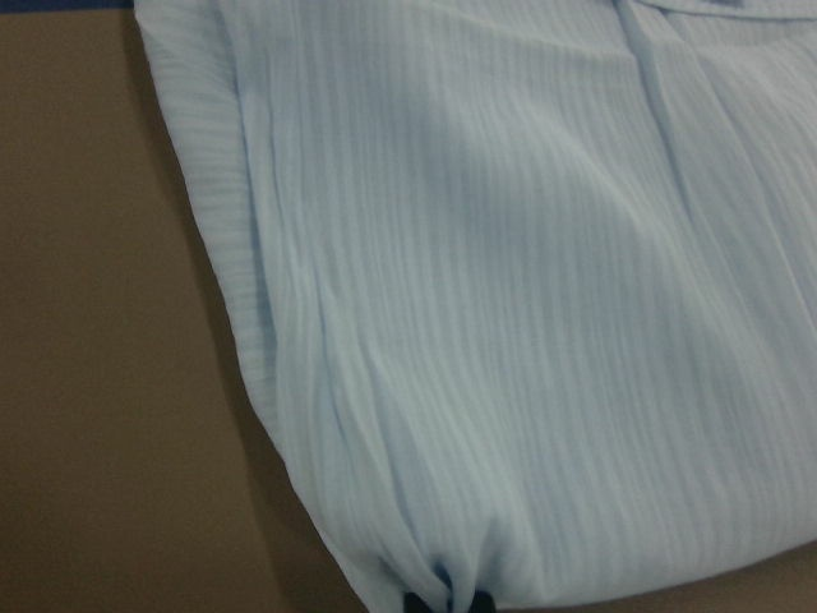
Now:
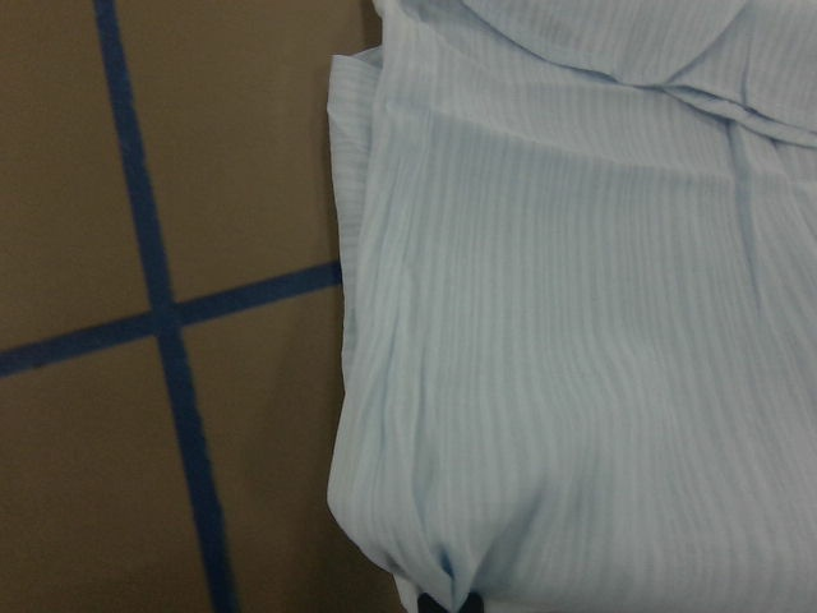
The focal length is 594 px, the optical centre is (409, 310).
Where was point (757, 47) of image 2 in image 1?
out of view
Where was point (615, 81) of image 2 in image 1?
out of view
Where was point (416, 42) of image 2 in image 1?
out of view
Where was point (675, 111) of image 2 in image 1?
out of view
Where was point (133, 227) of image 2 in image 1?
out of view
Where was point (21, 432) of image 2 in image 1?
out of view
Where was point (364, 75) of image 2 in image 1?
out of view
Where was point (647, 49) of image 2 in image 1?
out of view
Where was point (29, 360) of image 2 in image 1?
out of view
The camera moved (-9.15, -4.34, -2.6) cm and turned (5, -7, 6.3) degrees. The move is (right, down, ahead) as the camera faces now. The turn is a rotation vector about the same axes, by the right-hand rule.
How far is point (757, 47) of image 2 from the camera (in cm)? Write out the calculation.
In image 1: out of view, so can't triangulate
Depth ≈ 28.2 cm
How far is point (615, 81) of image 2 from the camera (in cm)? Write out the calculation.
In image 1: out of view, so can't triangulate
Depth ≈ 27.3 cm
